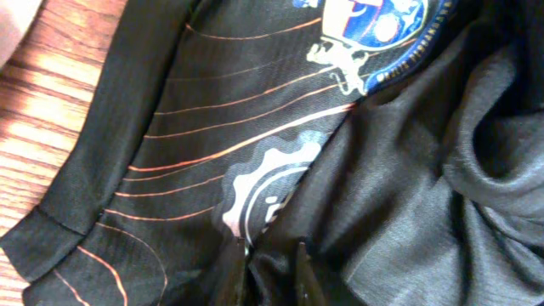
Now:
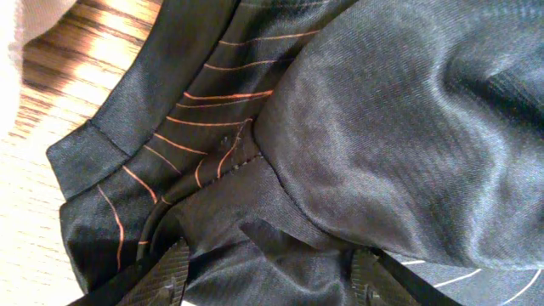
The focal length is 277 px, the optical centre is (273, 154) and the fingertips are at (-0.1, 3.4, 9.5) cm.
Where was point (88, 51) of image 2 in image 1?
[21, 109]
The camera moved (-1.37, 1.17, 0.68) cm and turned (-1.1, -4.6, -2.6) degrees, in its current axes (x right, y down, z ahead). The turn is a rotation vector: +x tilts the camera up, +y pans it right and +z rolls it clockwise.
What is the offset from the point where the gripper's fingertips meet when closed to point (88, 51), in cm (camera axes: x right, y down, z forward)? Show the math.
Match in image 1: (21, 109)
Lens distortion: small
Corrected for the turn = (21, 109) rotated by (1.1, 4.6, 2.6) degrees = (60, 96)
Disparity in y = 96 - 51 = 45 px
Pixels from centre = 96 - 154 = -58 px
Depth = (focal length × move down - pixels from centre × move ahead) / disparity = (277 × 1.17 - (-58) × 0.68) / 45 = (324.09 - (-39.44)) / 45 = 363.53 / 45 = 8.1 cm
Right of the camera = (x - centre x) × depth / focal length = (88 - 273) × 8.1 / 277 = -5.4 cm
Down from the camera = (y - centre y) × depth / focal length = (51 - 154) × 8.1 / 277 = -3.0 cm
Offset = (right, down, depth) - fingertips = (-5.4, -3.0, 8.1) - (-0.1, 3.4, 9.5) = (-5.3, -6.4, -1.4) cm
Between the fingers? no
